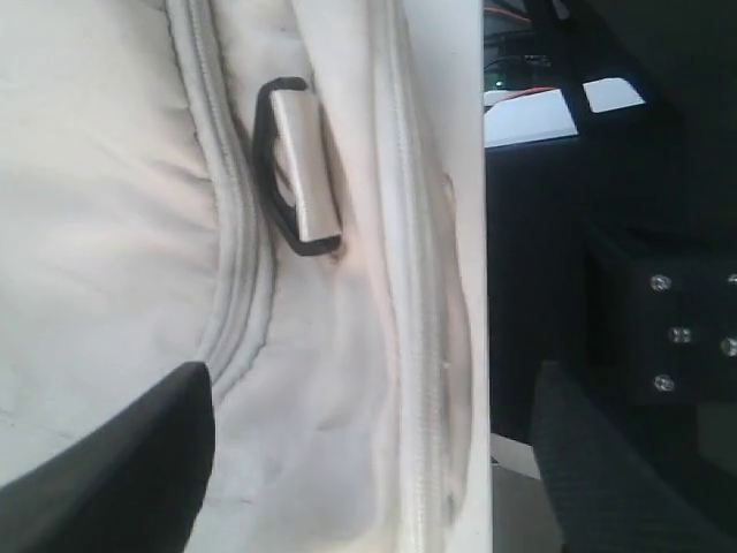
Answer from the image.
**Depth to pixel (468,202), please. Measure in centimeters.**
It's roughly 29.9 centimeters from the lens.

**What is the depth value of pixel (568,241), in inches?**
Its depth is about 18.9 inches.

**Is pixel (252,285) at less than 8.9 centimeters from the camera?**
no

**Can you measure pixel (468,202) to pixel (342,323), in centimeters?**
About 16.0 centimeters apart.

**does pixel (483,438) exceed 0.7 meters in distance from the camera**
no

